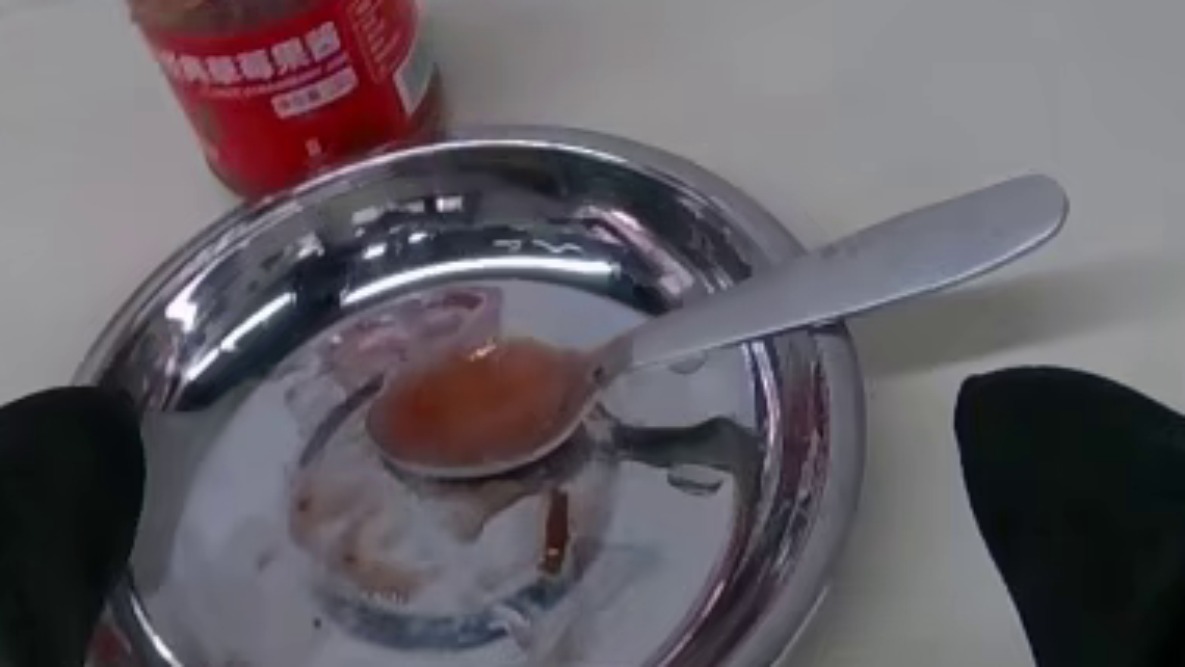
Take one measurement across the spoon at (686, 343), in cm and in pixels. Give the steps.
Actual span ≈ 12.5 cm
Edge pixels: (377, 447), (1064, 218)
Apparent span = √((1064 - 377)² + (447 - 218)²) = 724 px
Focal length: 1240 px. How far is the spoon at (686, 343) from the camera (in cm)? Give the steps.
Distance = focal length × actual span / apparent span = 1240 × 12.5 / 724 = 21.4 cm
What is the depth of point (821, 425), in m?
0.19
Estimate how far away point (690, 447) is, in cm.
21.2
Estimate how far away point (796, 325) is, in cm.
20.3
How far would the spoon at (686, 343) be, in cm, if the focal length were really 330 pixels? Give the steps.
Distance = focal length × actual span / apparent span = 330 × 12.5 / 724 = 5.7 cm
